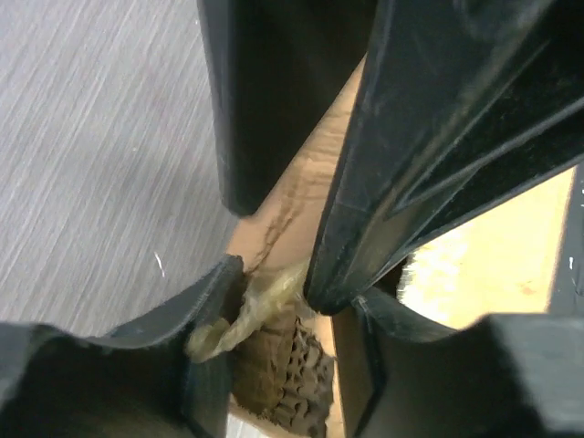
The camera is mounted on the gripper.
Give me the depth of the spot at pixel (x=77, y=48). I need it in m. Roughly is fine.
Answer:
0.35m.
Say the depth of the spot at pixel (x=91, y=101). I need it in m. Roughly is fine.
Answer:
Approximately 0.34m.
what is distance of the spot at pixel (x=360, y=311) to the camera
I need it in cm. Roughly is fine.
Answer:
Looks like 9cm.
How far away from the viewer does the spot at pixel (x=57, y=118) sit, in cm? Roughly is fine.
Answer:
Maybe 33cm.
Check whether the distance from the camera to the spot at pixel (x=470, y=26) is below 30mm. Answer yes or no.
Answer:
no
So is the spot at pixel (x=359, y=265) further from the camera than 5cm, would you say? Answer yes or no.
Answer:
yes
